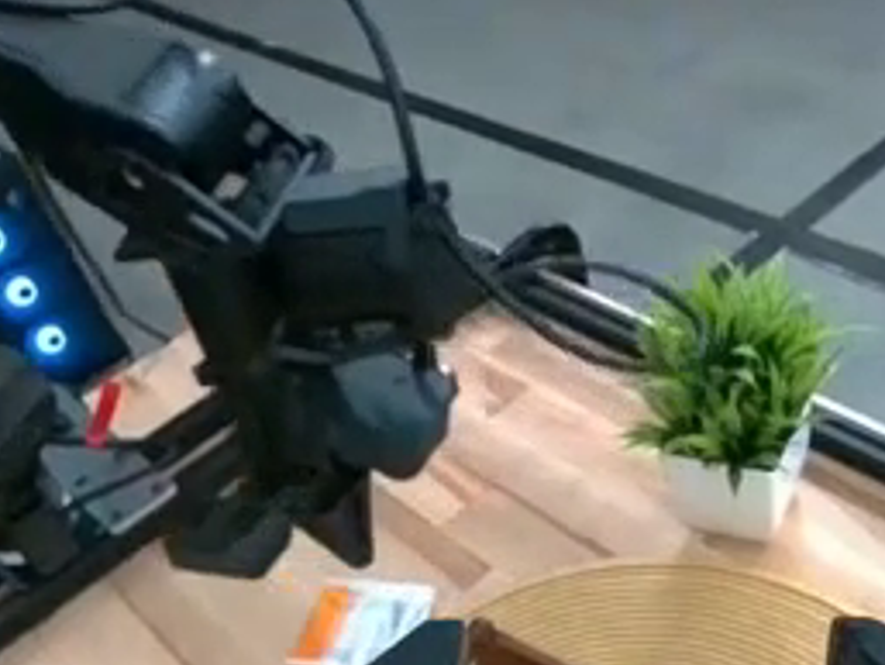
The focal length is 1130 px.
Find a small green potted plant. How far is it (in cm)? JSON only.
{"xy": [731, 342], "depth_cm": 56.2}
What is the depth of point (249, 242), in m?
0.480
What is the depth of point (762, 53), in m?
2.864
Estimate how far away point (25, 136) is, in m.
0.458
